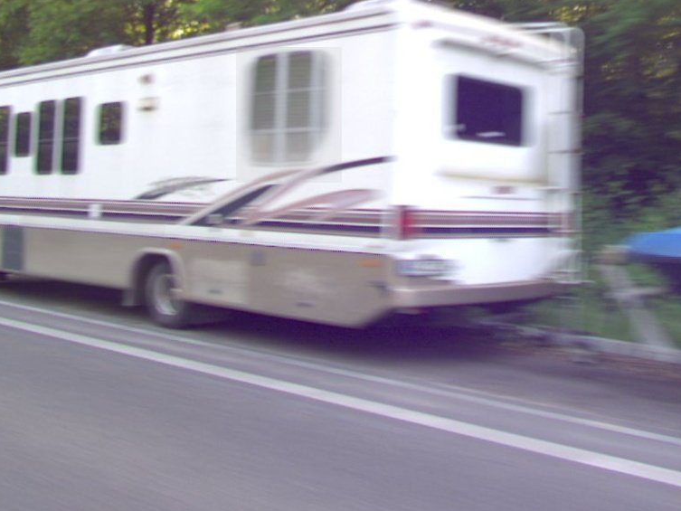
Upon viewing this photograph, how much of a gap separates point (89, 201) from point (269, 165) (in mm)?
3425

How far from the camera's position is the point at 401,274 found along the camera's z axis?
749cm

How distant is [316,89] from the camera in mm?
8243

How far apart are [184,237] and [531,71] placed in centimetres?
399

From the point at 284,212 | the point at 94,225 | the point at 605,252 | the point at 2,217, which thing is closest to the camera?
the point at 605,252

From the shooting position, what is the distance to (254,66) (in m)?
8.83

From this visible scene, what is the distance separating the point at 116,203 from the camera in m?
10.7

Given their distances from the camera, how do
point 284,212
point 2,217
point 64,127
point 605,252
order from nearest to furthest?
point 605,252
point 284,212
point 64,127
point 2,217

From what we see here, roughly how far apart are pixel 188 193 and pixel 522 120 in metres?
3.57

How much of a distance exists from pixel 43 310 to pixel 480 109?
6.53m

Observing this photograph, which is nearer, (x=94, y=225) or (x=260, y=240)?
(x=260, y=240)

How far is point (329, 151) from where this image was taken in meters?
8.05

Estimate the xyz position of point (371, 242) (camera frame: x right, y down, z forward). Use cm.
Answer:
(27, -11, 765)

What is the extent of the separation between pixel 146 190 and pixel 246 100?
6.38ft

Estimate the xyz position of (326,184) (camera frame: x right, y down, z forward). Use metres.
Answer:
(-0.12, -0.62, 8.11)

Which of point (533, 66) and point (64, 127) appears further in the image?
point (64, 127)

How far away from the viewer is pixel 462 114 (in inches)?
320

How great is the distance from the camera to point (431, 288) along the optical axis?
7.62 metres

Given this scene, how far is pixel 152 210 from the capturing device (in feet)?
33.7

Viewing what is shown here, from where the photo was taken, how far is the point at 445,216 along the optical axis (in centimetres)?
767

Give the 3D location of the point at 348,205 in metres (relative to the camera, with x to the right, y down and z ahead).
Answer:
(0.08, -0.43, 7.89)

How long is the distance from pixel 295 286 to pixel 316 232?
1.79 feet

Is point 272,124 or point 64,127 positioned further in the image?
point 64,127
